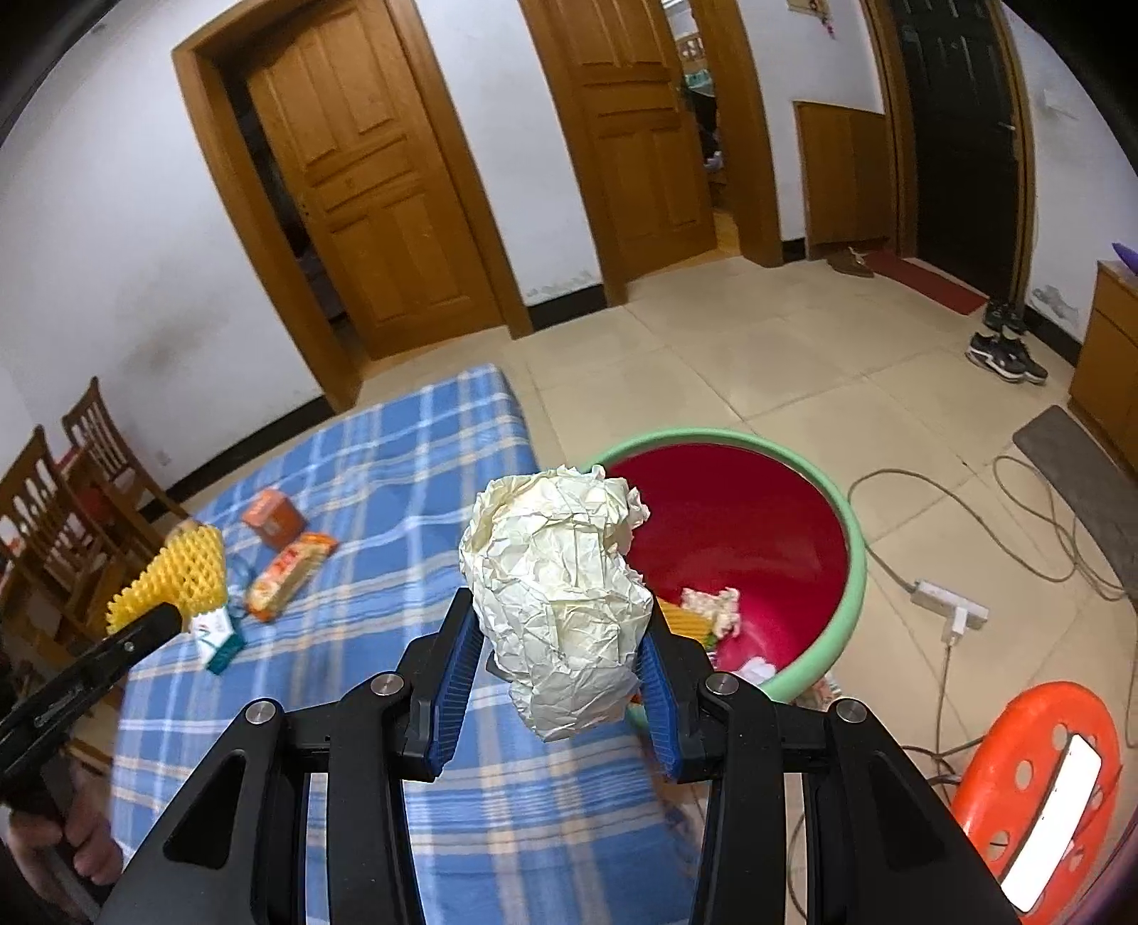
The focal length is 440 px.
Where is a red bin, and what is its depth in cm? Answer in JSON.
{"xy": [847, 570], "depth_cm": 22.5}
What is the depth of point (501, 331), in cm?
195.7
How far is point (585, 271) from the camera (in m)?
1.717
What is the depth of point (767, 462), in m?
0.327
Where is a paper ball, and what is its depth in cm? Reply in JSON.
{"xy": [562, 598], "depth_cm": 9.2}
